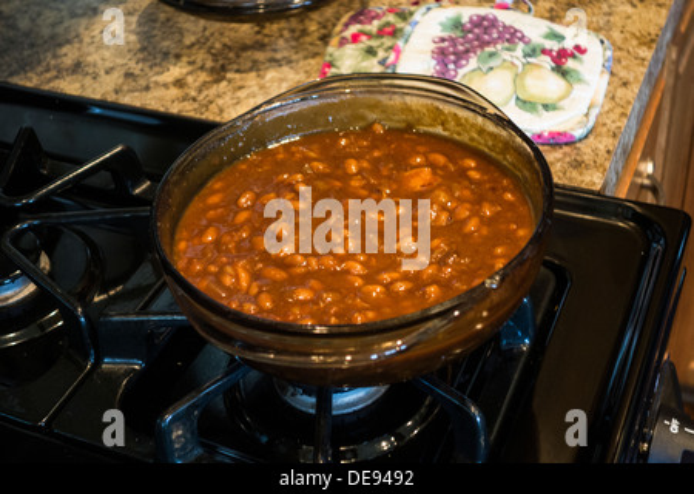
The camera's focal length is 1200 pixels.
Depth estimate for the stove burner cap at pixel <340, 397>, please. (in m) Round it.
0.70
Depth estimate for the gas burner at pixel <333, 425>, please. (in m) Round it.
0.70
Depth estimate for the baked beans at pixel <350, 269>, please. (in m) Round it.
0.66
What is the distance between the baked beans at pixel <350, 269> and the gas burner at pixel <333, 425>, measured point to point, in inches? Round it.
4
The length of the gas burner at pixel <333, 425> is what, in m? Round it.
0.12
